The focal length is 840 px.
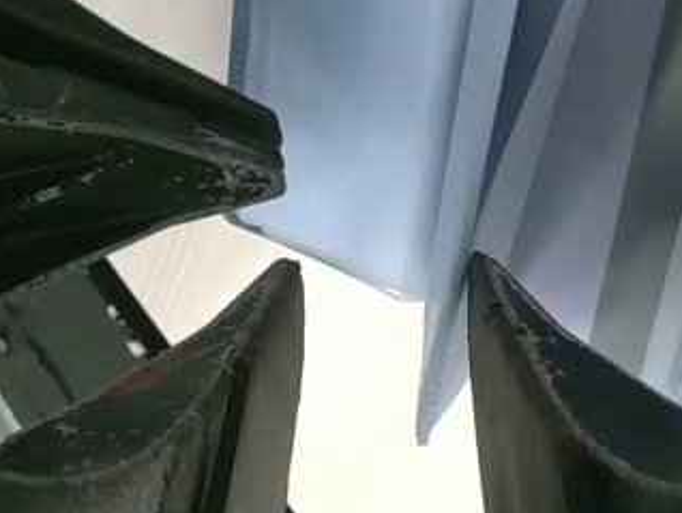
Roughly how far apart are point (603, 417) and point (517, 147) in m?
0.11

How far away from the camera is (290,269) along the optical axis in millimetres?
141

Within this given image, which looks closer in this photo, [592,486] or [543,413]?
[592,486]

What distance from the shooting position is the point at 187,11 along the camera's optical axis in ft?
0.86

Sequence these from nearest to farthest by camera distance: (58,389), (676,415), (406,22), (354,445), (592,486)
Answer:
1. (592,486)
2. (676,415)
3. (406,22)
4. (354,445)
5. (58,389)

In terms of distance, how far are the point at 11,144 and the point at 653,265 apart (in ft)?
0.43

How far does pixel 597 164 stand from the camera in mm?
169

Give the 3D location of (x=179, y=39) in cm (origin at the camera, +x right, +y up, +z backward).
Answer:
(-5.2, 7.0, -27.0)

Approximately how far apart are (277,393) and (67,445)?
1.78 inches

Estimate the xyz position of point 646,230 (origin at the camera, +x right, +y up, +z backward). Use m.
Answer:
(0.062, 0.005, -0.166)

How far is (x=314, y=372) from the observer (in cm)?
26.7

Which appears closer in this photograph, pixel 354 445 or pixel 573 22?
pixel 573 22

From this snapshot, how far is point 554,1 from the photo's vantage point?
0.17 m

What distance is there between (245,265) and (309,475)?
0.234 ft

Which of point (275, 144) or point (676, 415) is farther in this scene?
point (275, 144)

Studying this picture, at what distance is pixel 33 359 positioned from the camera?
0.39m

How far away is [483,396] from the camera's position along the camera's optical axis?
128mm

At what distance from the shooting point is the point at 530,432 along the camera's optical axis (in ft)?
0.28

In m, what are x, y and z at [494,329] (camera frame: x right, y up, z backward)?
(0.021, -0.010, -0.113)

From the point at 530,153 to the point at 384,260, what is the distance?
0.170 ft

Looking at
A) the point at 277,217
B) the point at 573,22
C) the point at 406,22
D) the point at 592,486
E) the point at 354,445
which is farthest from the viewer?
the point at 354,445

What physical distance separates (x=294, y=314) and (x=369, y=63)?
90mm

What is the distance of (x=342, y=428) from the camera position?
10.44 inches
